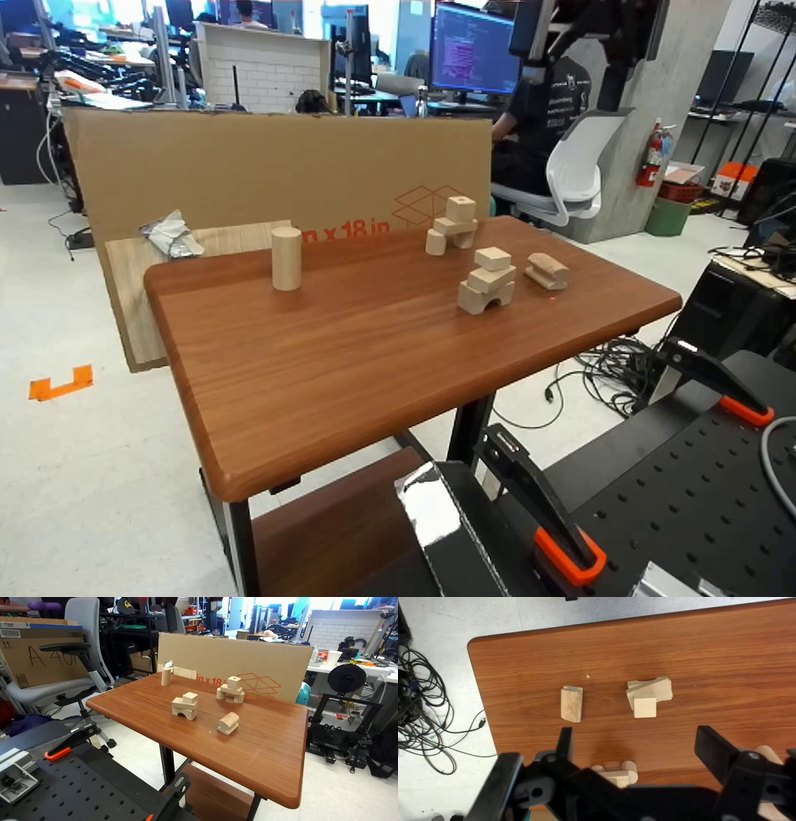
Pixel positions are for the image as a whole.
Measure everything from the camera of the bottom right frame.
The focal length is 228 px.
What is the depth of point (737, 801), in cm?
7.8
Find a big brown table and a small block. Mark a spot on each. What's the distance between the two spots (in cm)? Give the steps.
Big brown table: at (724, 668), depth ≈ 35.9 cm
Small block: at (645, 707), depth ≈ 33.9 cm
Gap across the image ≈ 14.3 cm
Depth gap = 35.9 - 33.9 = 2.0 cm
Straight-line distance = √(gap across the image² + depth gap²) = √(14.3² + 2.0²) = 14.4 cm
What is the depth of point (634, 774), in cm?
41.7
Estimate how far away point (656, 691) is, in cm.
33.8
